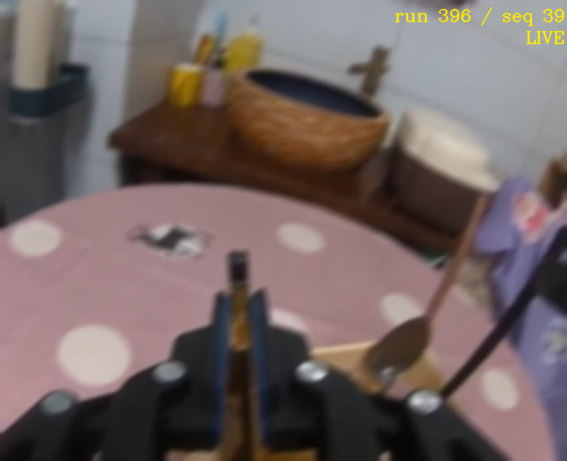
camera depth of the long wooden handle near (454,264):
21.3 centimeters
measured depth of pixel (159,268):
41.9 centimeters
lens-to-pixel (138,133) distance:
71.3 centimeters
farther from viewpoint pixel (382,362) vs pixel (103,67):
pixel (103,67)
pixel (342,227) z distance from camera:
61.4 centimeters
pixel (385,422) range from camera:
6.8 centimeters
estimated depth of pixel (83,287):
35.4 centimeters
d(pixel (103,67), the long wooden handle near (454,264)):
77.5 centimeters
